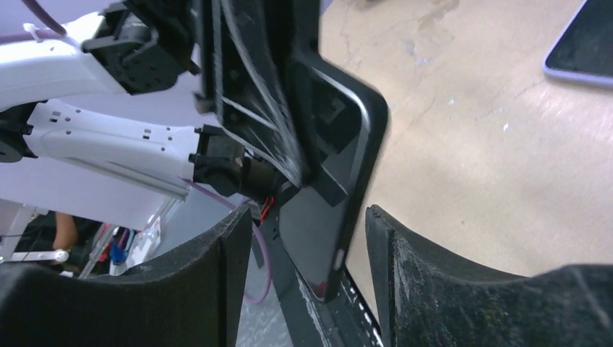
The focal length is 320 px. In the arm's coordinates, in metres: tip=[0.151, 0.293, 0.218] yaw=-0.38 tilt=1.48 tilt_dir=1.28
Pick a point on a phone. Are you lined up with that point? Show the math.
Phone: pixel (577, 61)
Spot straight below the gripper: (338, 223)
Offset right in the picture ≈ 0.135 m
Offset up in the picture ≈ 0.163 m
Picture right, in the arm's axes = (cos(yaw), sin(yaw)) = (cos(-0.38), sin(-0.38)) = (0.929, -0.371)
Picture up, in the arm's axes = (-sin(yaw), cos(yaw)) = (0.371, 0.929)
Move = offset right × picture right + offset up × picture up = 0.135 × (0.929, -0.371) + 0.163 × (0.371, 0.929) = (0.186, 0.101) m
Target = tip + move = (0.151, 0.293) + (0.186, 0.101) = (0.337, 0.394) m
Length of the move = √(0.186² + 0.101²) = 0.212 m
Lined up (within 0.02 m)? 0.212 ≥ 0.02, so no
